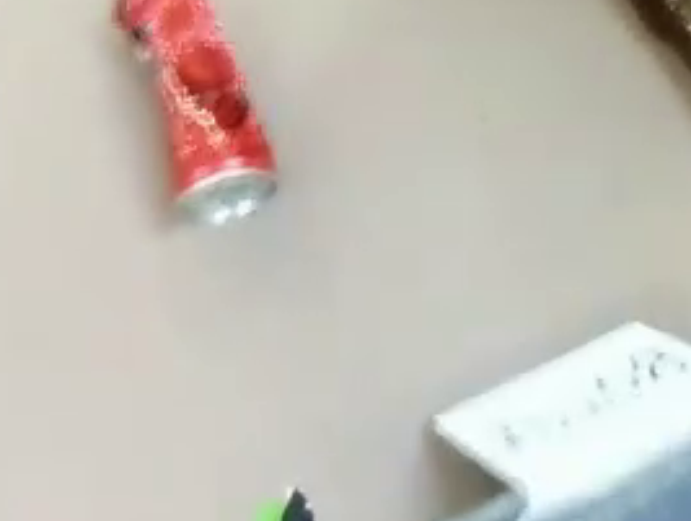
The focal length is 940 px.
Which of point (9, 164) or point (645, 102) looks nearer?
point (9, 164)

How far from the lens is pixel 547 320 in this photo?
0.492m

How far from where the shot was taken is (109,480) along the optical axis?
1.385 feet

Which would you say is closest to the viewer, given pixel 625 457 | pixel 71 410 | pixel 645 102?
pixel 625 457

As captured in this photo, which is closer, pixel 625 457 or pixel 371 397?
pixel 625 457

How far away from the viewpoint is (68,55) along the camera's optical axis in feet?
1.597

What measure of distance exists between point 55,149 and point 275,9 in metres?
0.146

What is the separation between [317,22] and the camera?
20.53 inches

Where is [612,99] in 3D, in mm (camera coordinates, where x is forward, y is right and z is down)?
(547, 159, -99)

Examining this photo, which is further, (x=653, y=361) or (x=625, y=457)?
(x=653, y=361)

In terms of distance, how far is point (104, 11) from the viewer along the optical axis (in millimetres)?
499

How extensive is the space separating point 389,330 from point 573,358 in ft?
0.315

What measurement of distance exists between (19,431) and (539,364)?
0.264m

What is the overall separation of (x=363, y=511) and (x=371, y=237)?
140 millimetres

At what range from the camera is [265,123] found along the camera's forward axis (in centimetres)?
49.5

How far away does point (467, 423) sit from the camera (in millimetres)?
436

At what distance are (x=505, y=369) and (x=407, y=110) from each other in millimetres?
153

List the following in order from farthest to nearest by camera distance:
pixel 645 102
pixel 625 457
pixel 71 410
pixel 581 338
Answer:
pixel 645 102, pixel 581 338, pixel 71 410, pixel 625 457

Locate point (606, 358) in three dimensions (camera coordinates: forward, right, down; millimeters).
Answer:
(460, 132, 50)

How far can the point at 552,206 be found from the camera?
1.685 feet

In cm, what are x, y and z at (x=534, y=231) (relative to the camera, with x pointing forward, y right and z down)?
(50.7, 10.3, -1.6)

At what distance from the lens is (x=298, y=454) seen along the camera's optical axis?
1.455 ft

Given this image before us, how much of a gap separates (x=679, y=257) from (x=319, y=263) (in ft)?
0.693
